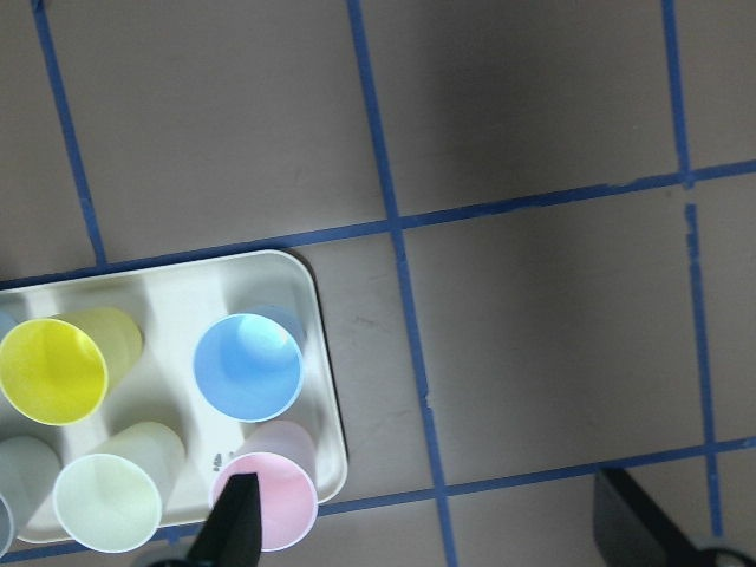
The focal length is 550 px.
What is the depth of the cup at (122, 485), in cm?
39.7
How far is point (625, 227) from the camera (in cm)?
45.1
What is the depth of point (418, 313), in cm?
46.0
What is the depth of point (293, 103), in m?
0.430
